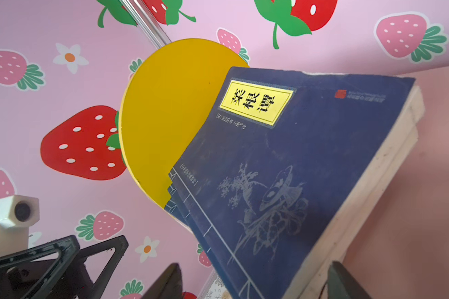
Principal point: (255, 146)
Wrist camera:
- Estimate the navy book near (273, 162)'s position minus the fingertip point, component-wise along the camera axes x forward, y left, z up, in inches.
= (1.9, -0.5, 1.6)
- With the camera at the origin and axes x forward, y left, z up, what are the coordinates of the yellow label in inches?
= (7.6, 0.0, 1.4)
